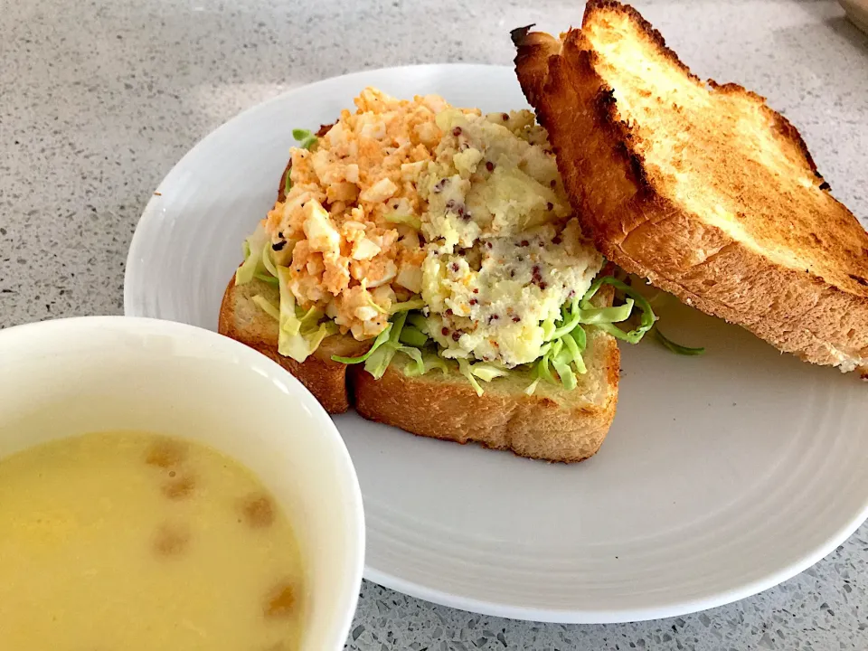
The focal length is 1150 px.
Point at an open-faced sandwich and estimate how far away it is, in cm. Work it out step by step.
Location: (437, 279)
Edges: (281, 182), (614, 391)
Size in the image = sqrt((614 - 281)^2 + (391 - 182)^2) = 393 px
True size ≈ 12.5 cm
Depth = focal length * true size / size in the image = 1150 * 12.5 / 393 = 36.6 cm
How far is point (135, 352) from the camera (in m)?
0.27
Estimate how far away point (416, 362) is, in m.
0.37
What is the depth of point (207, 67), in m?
0.50
